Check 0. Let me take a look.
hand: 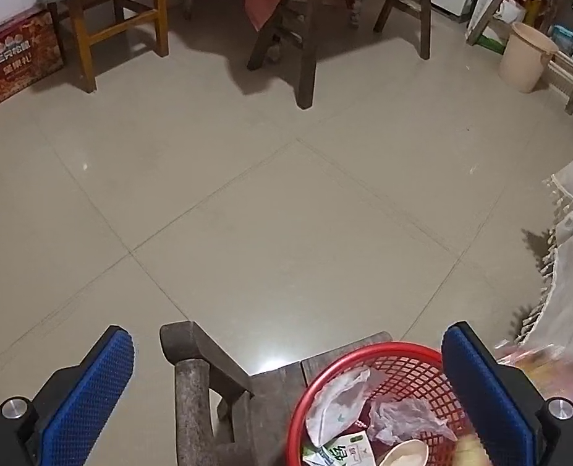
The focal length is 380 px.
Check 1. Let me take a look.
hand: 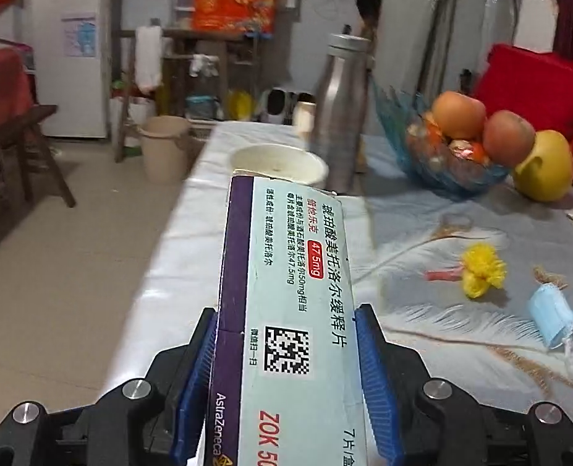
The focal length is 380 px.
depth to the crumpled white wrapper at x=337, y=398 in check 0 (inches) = 14.3
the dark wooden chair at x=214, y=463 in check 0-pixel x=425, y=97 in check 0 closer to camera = dark wooden chair at x=214, y=463 in check 0
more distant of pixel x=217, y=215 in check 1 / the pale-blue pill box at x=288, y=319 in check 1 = pixel x=217, y=215 in check 1
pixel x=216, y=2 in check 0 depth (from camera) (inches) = 67.4
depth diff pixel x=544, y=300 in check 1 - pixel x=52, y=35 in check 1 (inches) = -57.0
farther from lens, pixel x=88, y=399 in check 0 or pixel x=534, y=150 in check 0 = pixel x=534, y=150 in check 0
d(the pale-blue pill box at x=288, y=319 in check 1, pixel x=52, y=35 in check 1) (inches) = 99.0
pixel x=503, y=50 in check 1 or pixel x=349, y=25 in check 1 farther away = pixel x=349, y=25 in check 1
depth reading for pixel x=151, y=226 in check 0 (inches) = 36.5
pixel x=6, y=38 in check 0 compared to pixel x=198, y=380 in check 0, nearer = pixel x=198, y=380 in check 0
